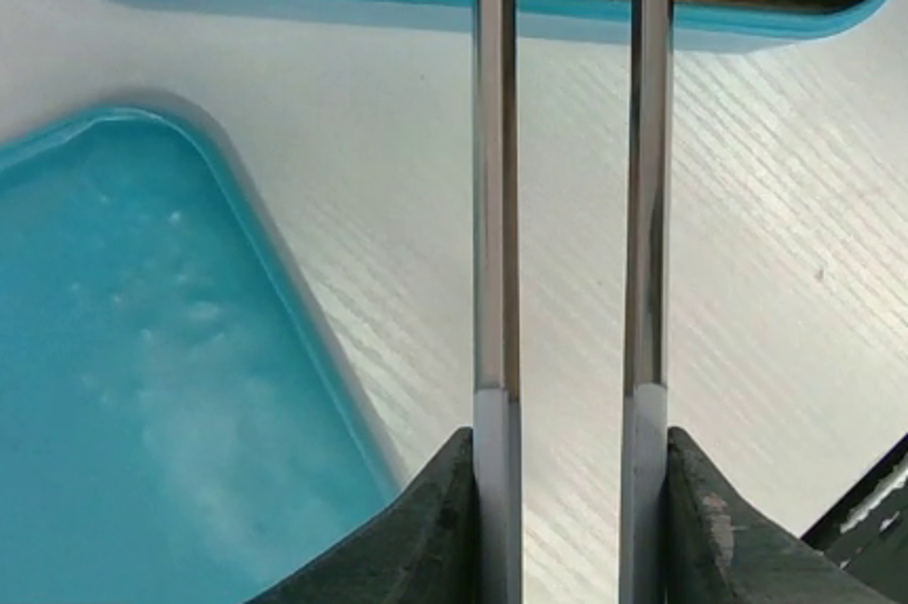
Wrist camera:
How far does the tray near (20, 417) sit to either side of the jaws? Close to 14.2 centimetres to the left.
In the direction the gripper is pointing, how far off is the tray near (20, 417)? Roughly 5.1 centimetres.
